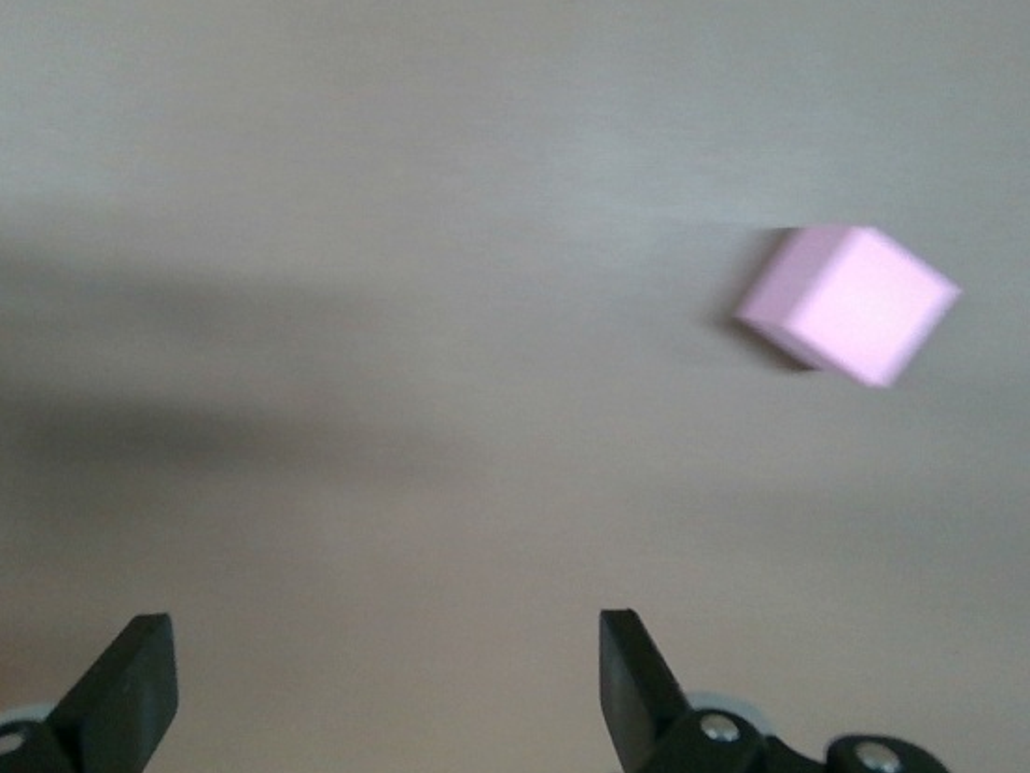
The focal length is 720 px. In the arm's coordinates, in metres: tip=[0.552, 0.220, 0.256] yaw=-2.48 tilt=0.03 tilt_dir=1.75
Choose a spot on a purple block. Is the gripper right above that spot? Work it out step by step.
Purple block: at (846, 299)
Where the gripper would land: (421, 395)
Gap right in the image ≈ 0.213 m
Gap up in the image ≈ 0.059 m
Image right, in the arm's axes = (cos(yaw), sin(yaw)) = (cos(-2.48), sin(-2.48)) = (-0.789, -0.614)
Image up, in the arm's axes = (-sin(yaw), cos(yaw)) = (0.614, -0.789)
Move = gap right × image right + gap up × image up = 0.213 × (-0.789, -0.614) + 0.059 × (0.614, -0.789) = (-0.132, -0.177) m
New position = tip + move = (0.552, 0.220) + (-0.132, -0.177) = (0.420, 0.043) m
Length of the move = √((-0.132)² + (-0.177)²) = 0.221 m
Lined up (within 0.02 m)? 0.221 ≥ 0.02, so no
